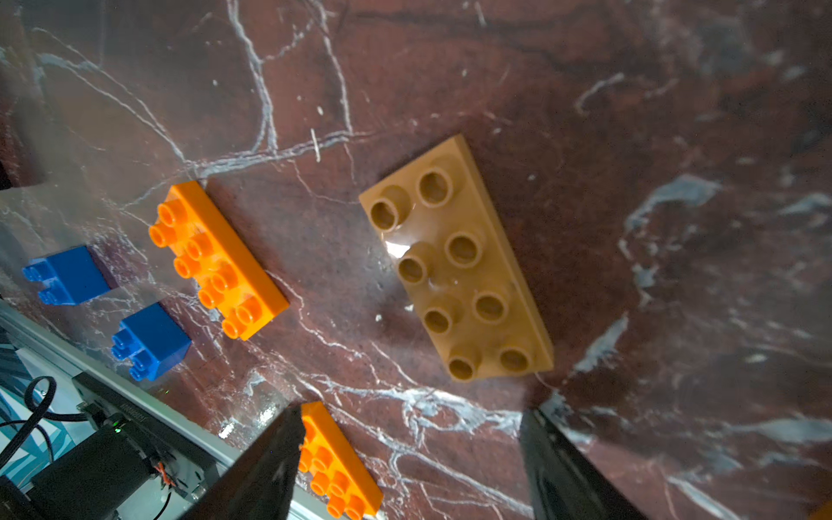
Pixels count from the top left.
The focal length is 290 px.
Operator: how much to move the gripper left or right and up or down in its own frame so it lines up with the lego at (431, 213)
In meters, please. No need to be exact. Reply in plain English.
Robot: To line the gripper up with the lego at (431, 213) in its own frame, it should move 0.01 meters right and 0.06 meters up.
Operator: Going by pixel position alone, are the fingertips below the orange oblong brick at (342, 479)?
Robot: No.
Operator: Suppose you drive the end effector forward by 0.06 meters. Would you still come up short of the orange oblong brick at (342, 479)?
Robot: No.
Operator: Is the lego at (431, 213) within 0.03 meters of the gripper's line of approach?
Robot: No.
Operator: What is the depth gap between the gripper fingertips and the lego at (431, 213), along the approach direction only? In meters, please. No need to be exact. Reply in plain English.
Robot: The axial distance from the jaws to the lego at (431, 213) is 0.01 meters.
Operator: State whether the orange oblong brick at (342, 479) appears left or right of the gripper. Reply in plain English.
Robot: Relative to my fingers, the orange oblong brick at (342, 479) is on my left.
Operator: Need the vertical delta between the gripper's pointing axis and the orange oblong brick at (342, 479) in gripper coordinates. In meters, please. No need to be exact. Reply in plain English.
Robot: Looking through the wrist camera, the vertical separation between the gripper's forward line and the orange oblong brick at (342, 479) is 0.08 meters down.
